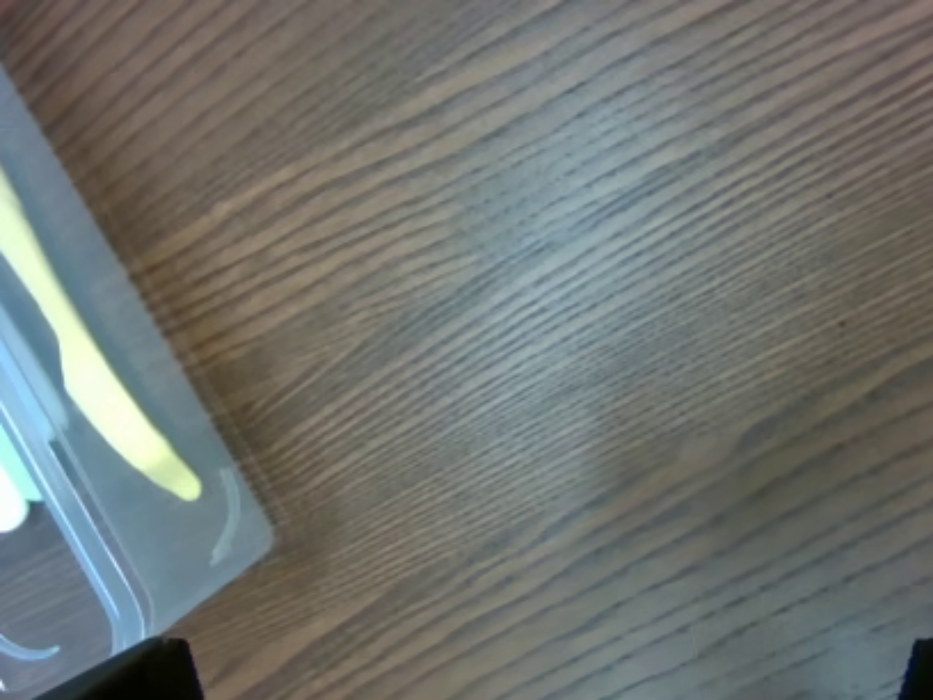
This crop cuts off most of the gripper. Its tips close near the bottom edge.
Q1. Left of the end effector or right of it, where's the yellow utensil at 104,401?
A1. left

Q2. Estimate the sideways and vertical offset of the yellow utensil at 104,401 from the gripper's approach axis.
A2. left: 6.8 in / down: 1.9 in

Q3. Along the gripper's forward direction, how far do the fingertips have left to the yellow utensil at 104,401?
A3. 7.6 in

